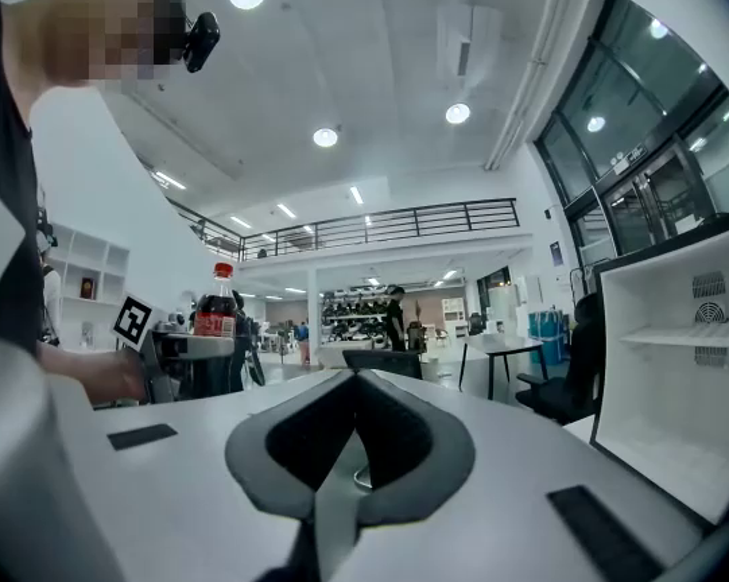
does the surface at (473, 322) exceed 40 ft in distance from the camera No.
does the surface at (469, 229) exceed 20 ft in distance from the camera No.
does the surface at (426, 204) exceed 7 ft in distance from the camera Yes.
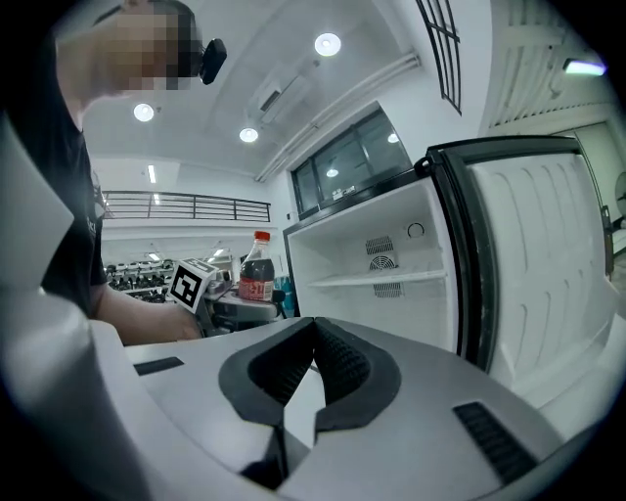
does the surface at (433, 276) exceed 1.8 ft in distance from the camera No.
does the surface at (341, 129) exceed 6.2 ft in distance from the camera Yes.
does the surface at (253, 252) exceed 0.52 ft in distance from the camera Yes.
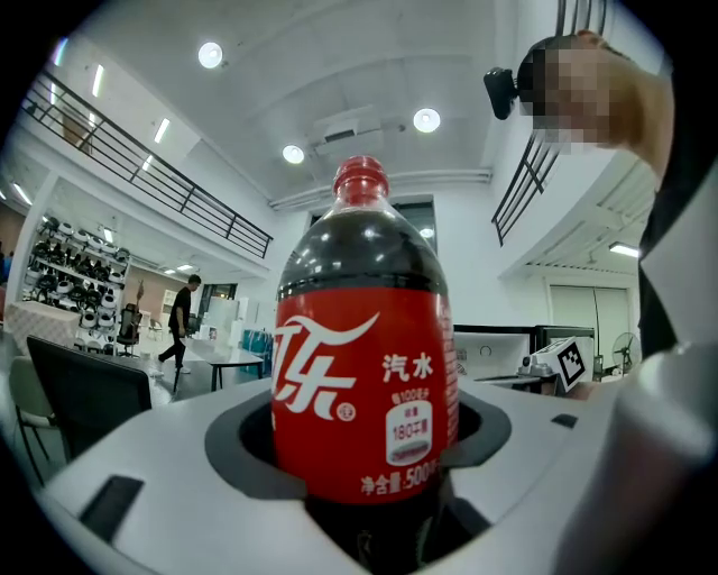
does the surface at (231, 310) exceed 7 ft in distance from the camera Yes.
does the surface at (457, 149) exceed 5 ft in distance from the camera Yes.
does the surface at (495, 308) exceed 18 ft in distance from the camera No.
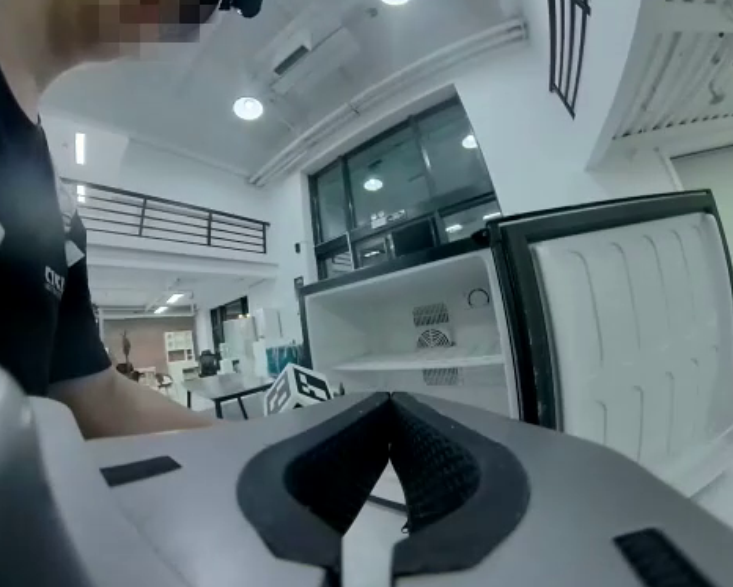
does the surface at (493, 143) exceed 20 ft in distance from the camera No.
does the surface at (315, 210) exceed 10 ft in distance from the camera Yes.
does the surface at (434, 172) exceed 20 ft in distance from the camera No.
